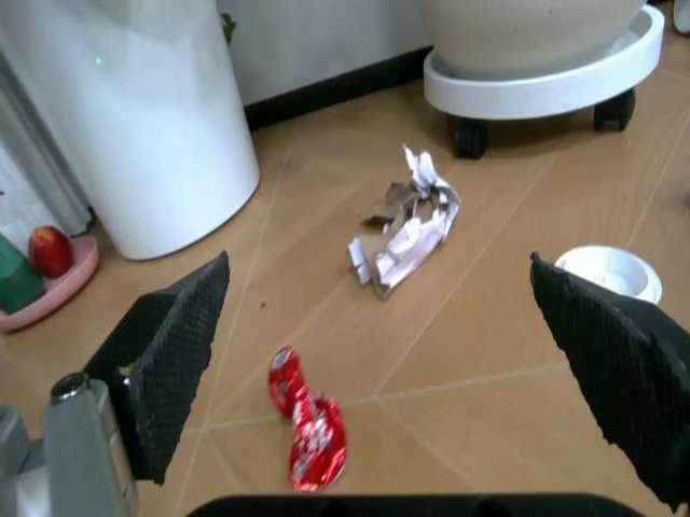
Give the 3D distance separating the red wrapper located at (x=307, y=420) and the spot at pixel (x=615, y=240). 416 millimetres
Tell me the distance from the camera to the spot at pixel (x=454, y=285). 457 millimetres
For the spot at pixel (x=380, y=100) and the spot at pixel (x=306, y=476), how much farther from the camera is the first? 683 millimetres
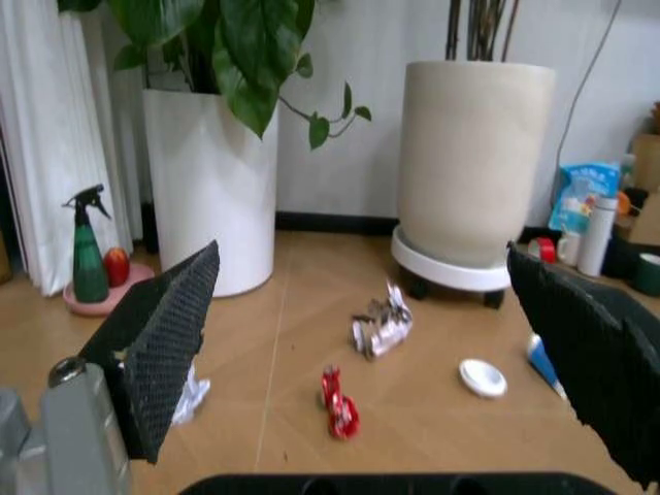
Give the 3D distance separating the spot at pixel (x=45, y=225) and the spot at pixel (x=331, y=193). 952 millimetres
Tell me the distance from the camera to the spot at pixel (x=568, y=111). 1347 millimetres
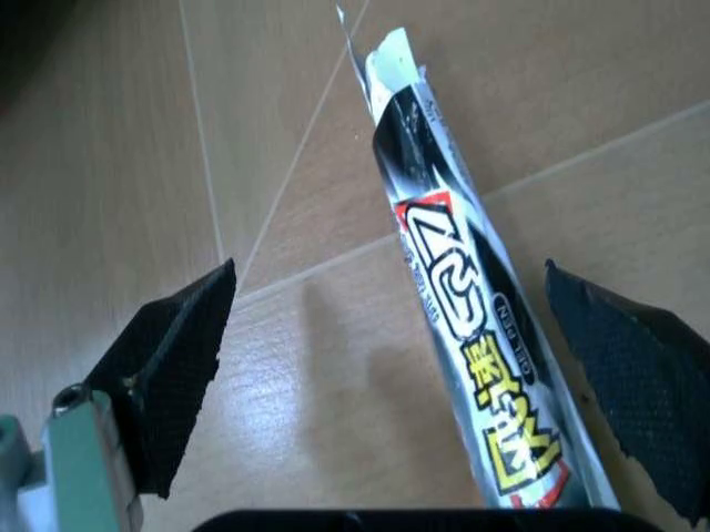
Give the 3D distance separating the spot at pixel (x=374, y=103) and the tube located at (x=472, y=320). 76 millimetres
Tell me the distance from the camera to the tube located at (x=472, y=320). 127 millimetres
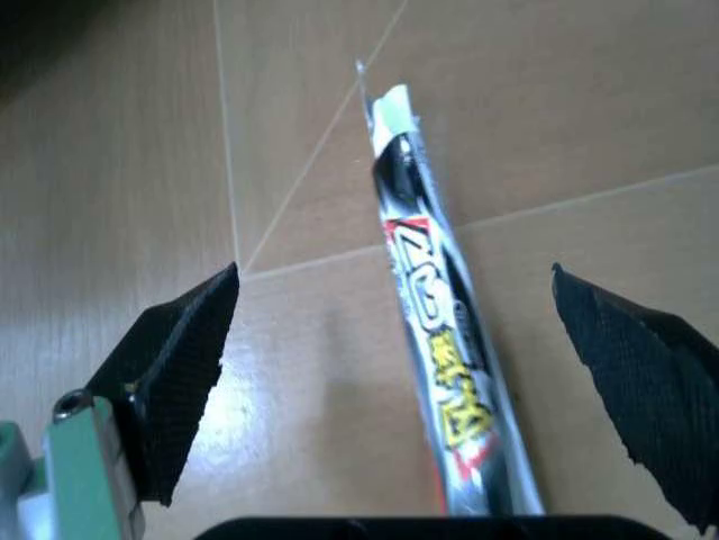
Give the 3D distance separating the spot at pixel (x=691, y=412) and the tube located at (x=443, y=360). 102 millimetres
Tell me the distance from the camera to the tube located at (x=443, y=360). 168 millimetres
